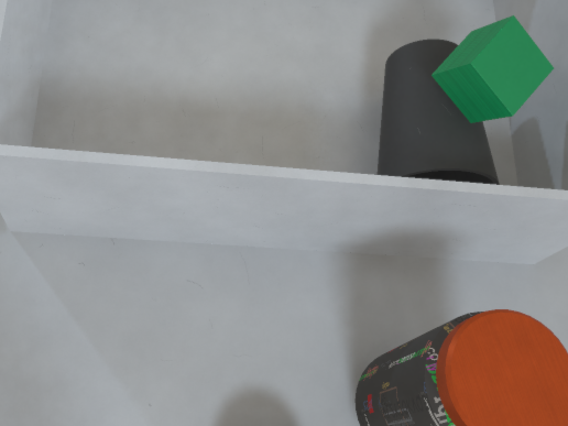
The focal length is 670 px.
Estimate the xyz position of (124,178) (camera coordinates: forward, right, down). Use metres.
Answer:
(0.368, -0.088, -0.019)

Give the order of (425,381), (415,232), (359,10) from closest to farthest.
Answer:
(425,381), (415,232), (359,10)

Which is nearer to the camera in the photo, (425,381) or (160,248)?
(425,381)

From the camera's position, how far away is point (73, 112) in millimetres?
484

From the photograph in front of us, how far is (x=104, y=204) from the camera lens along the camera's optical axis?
40.2cm

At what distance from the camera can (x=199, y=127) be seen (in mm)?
500

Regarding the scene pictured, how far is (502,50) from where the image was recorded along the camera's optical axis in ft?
1.348

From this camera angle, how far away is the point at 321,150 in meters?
0.513

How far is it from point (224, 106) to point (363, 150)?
0.112 meters

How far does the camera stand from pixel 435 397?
33.3cm

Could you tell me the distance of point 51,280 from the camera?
1.446 ft

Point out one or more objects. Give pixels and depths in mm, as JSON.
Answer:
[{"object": "jar", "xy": [469, 392], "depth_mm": 320}, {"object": "cup", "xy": [428, 122], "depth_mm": 450}, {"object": "cube", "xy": [493, 71], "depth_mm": 409}]

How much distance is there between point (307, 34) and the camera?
0.549 meters

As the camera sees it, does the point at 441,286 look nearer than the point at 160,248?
No

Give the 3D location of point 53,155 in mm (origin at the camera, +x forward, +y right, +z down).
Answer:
(346, -120, -30)

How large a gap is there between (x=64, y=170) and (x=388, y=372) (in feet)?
0.710

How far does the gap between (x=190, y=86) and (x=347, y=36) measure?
139 mm

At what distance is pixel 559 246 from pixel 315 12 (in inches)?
10.37
